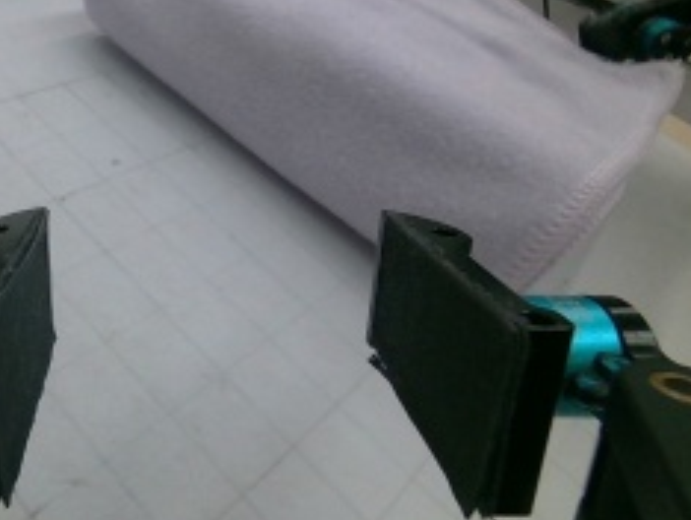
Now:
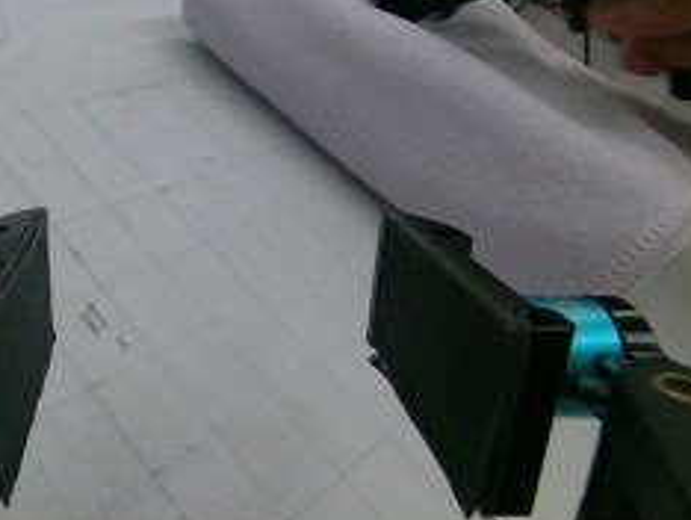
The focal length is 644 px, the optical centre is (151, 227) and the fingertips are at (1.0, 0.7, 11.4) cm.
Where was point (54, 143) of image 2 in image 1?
out of view
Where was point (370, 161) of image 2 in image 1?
[282, 153]
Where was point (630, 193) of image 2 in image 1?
[538, 175]
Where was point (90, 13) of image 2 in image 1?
out of view
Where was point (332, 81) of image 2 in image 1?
[234, 71]
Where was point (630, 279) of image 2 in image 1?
[541, 266]
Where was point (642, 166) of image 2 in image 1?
[553, 144]
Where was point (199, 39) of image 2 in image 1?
[106, 34]
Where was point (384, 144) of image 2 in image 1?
[293, 136]
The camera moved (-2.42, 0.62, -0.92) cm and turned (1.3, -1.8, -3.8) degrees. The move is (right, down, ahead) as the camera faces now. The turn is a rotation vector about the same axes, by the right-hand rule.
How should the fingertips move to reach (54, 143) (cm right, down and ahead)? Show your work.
Same point in image 1: out of view, so can't triangulate
Depth by eye ≈ 20.4 cm
Right of the camera = (x − centre x) × depth / focal length = (54 − 151) × 20.4 / 644 = -3.1 cm
Down from the camera = (y − centre y) × depth / focal length = (143 − 227) × 20.4 / 644 = -2.7 cm
Offset = (right, down, depth) − fingertips = (-3.1, -2.7, 20.4) − (1.0, 0.7, 11.4) = (-4.1, -3.4, 9.0) cm
Would closing now pinch that exact spot? no
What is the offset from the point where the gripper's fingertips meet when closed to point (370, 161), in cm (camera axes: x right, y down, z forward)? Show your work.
Same point in image 1: (282, 153)
Lens distortion: small
Without the rotation = (282, 153) rotated by (-1.3, 1.8, 3.8) degrees = (307, 177)
Shift in x = 307 − 370 = -63 px
Pixels from centre = 307 − 151 = 156 px
Depth = (focal length × move right − pixels from centre × move ahead) / shift = (644 × (-2.42) − 156 × (-0.92)) / (-63) = (-1558.48 − (-143.52)) / (-63) = -1414.96 / (-63) = 22.5 cm
Right of the camera = (x − centre x) × depth / focal length = (370 − 151) × 22.5 / 644 = 7.7 cm
Down from the camera = (y − centre y) × depth / focal length = (161 − 227) × 22.5 / 644 = -2.3 cm
Offset = (right, down, depth) − fingertips = (7.7, -2.3, 22.5) − (1.0, 0.7, 11.4) = (6.7, -3.0, 11.1) cm
Would closing now pinch that exact spot? no
